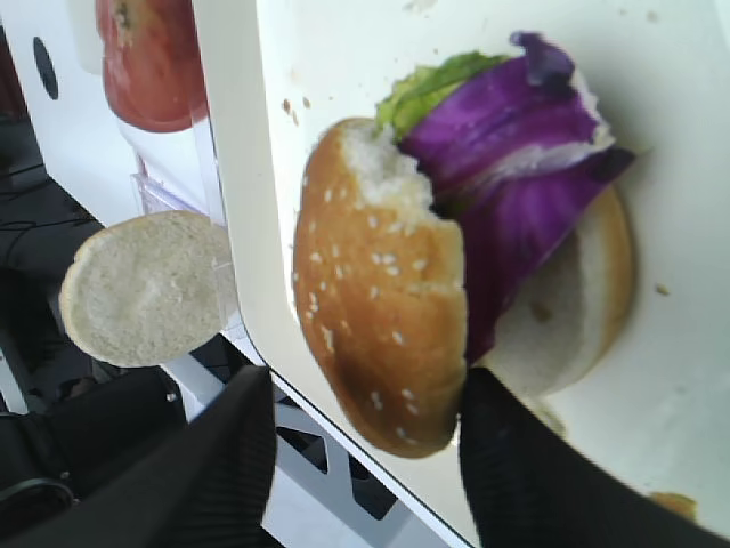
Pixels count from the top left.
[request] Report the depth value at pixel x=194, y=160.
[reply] 32.2cm
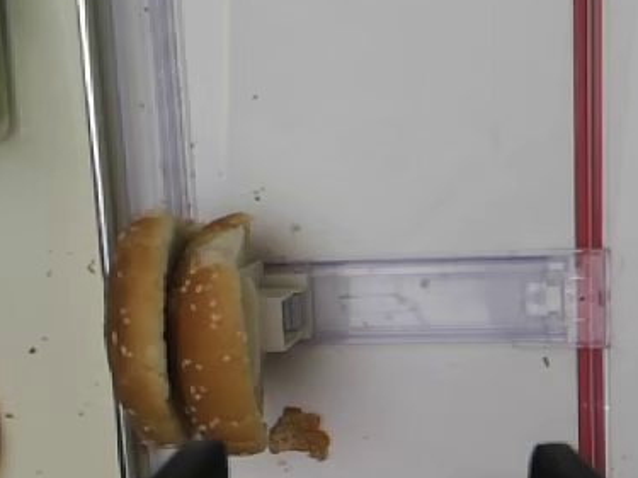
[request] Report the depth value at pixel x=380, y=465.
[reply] 33.7cm
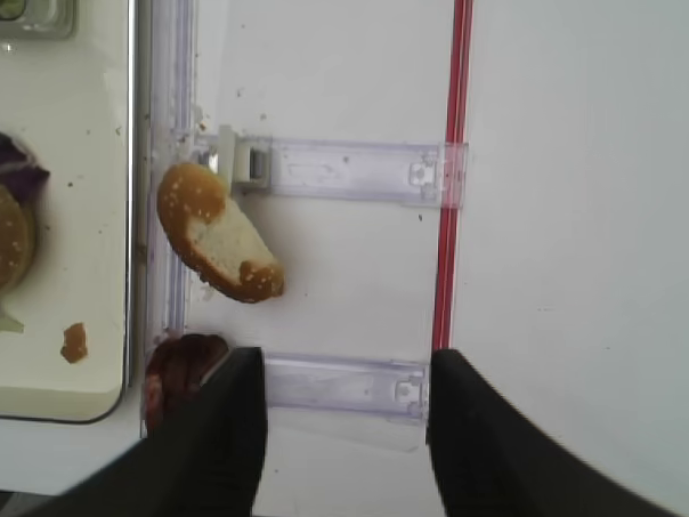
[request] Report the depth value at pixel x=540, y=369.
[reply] 33.7cm
